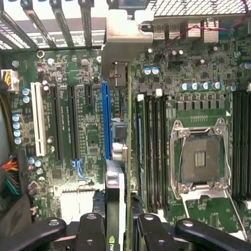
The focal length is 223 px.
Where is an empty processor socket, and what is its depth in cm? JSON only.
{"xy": [200, 157], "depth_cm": 28.4}
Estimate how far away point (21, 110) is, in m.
0.268
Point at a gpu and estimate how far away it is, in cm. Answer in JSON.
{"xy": [115, 188], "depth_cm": 13.1}
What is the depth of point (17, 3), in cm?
15.6
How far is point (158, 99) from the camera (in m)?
0.263
